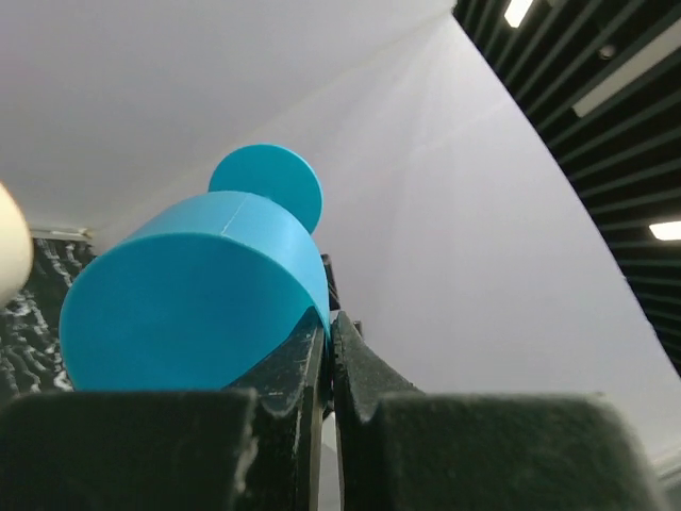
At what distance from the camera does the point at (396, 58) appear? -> 0.891 m.
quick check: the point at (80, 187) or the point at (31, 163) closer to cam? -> The point at (31, 163).
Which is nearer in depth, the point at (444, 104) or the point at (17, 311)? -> The point at (17, 311).
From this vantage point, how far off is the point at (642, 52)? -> 2.233 m.
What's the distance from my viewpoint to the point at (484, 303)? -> 0.849 m.
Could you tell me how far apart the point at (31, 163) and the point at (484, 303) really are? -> 0.858 m.
